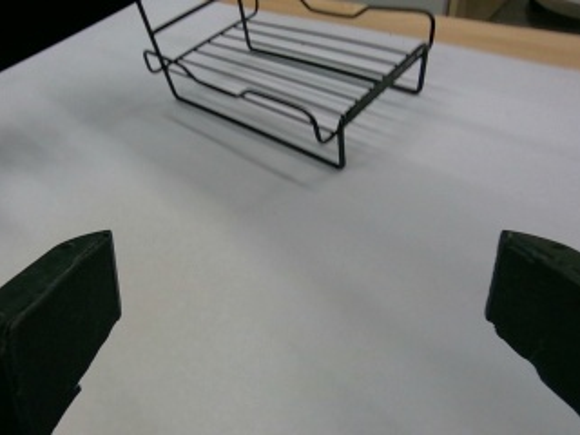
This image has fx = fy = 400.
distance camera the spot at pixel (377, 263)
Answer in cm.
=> Roughly 22.7 cm
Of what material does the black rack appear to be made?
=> The rack appears to be made of metal wire.
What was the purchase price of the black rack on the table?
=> The purchase price of the rack cannot be determined from the photo.
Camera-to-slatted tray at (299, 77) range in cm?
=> Roughly 37.3 cm
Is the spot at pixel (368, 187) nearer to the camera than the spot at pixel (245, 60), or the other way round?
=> The spot at pixel (368, 187)
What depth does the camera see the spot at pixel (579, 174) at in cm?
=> Roughly 25.1 cm
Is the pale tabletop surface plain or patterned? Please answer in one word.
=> Plain
